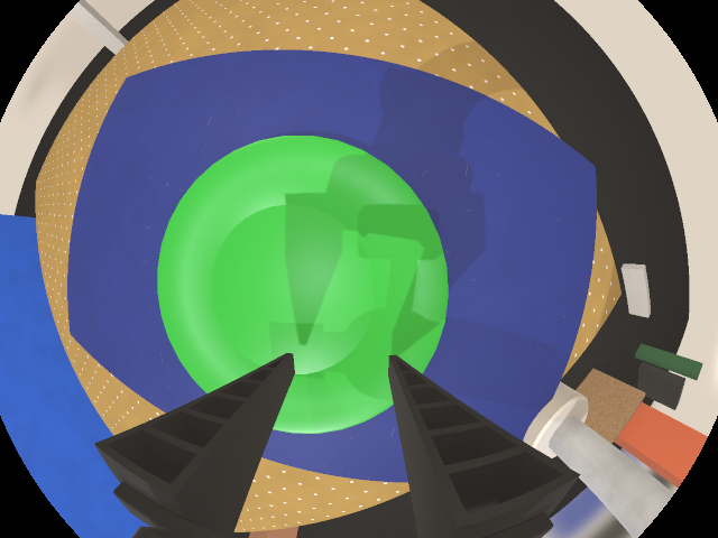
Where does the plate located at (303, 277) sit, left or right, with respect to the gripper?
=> Left
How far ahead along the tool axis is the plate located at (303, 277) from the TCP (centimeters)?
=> 2.1 centimeters
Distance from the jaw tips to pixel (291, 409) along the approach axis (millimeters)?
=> 9 millimeters
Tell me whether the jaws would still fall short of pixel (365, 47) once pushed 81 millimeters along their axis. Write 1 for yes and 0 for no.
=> 0
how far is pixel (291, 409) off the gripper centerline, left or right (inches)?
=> Left 1.4 inches
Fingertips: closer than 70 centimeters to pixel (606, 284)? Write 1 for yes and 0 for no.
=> 1
